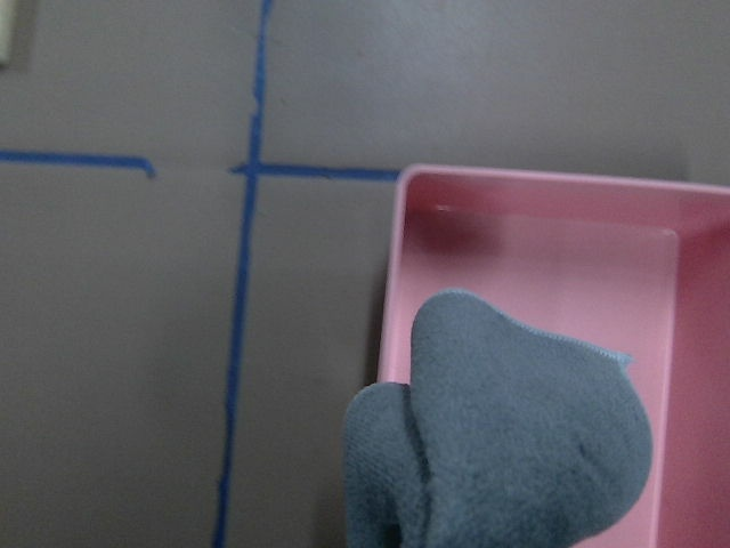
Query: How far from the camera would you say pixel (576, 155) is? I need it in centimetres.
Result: roughly 43.1 centimetres
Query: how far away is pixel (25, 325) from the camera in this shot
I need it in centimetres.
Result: roughly 42.9 centimetres
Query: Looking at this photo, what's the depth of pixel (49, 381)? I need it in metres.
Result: roughly 0.427 metres
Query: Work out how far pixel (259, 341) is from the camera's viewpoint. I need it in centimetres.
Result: roughly 42.5 centimetres
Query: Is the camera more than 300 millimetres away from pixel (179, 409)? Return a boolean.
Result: true
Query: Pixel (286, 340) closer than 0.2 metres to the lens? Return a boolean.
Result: false
